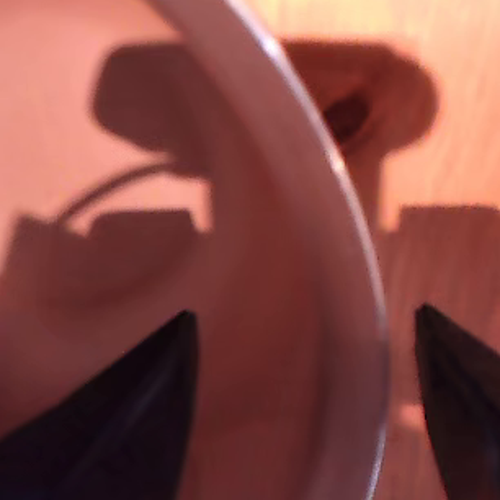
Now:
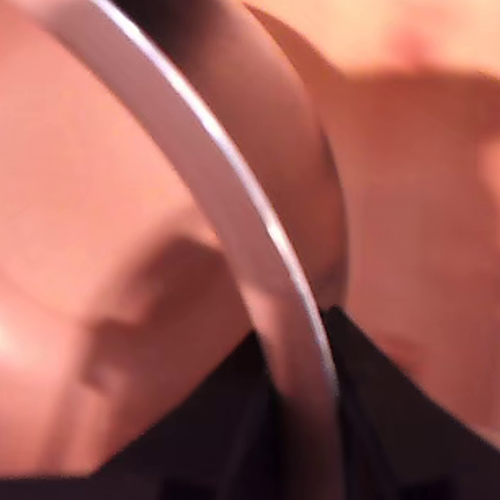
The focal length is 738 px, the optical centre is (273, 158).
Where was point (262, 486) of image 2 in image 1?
on the gripper
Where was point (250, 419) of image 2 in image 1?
on the gripper
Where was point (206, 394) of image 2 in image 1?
on the gripper
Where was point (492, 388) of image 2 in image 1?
out of view
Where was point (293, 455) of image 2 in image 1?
on the gripper
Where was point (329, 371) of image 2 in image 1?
on the gripper
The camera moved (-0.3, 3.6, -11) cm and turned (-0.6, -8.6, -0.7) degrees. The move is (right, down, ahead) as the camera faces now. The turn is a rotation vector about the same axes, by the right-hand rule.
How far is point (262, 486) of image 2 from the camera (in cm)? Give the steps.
Match in image 1: it moves with the camera, so can't triangulate
Depth: about 9.9 cm
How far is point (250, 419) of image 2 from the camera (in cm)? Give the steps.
Match in image 1: it moves with the camera, so can't triangulate
Depth: about 9.2 cm
